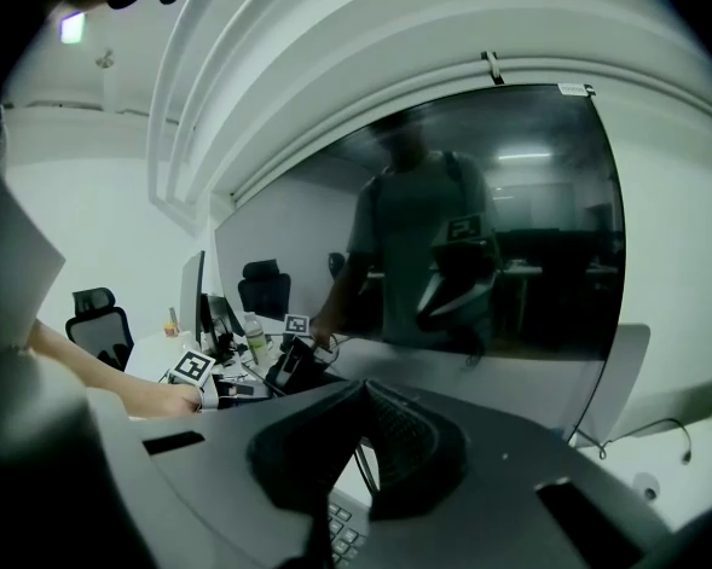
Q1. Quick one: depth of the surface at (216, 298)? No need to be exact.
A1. approximately 88 cm

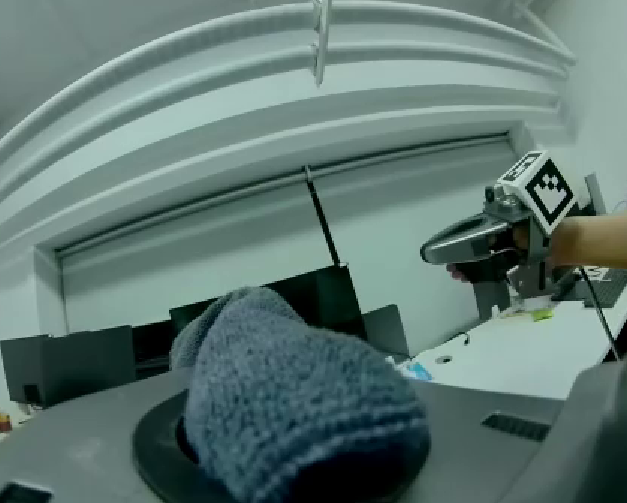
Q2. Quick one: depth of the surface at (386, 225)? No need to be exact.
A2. approximately 124 cm

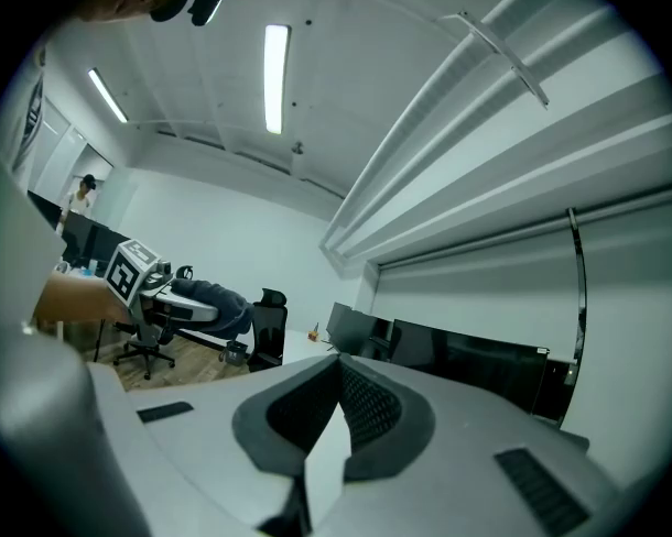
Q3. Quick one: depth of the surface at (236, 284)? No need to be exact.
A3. approximately 208 cm

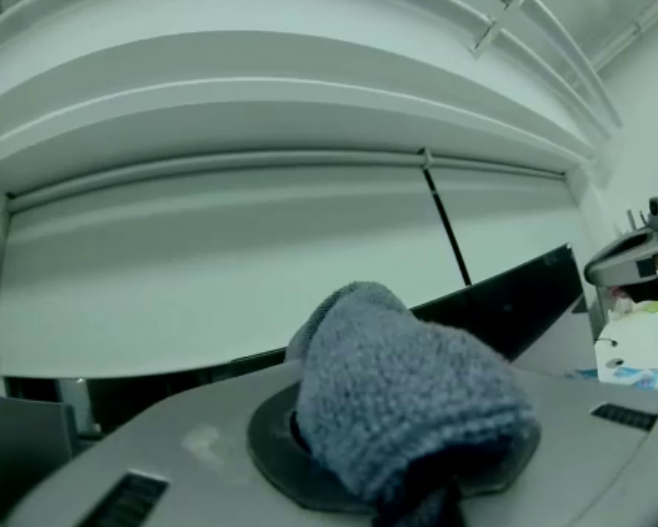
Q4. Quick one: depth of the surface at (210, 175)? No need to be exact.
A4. approximately 66 cm

